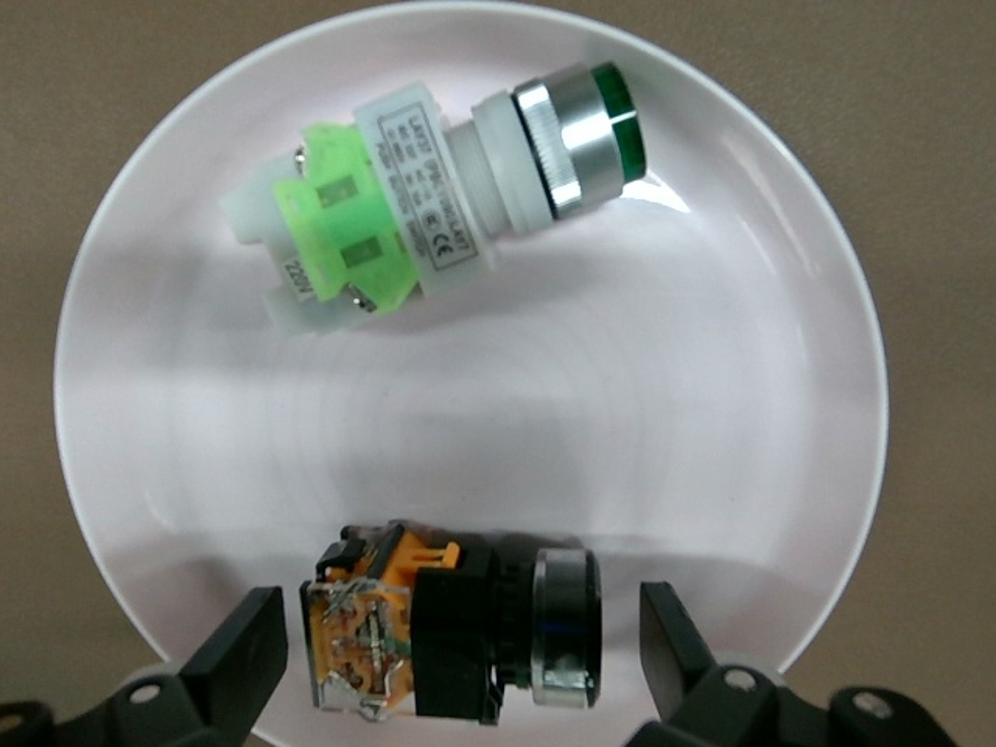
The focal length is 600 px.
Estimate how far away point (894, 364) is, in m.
0.142
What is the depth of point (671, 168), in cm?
12.7
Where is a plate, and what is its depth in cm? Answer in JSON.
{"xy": [655, 389], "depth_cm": 14.4}
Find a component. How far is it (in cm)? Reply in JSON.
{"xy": [424, 623], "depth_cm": 13.2}
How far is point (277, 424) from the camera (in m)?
0.152
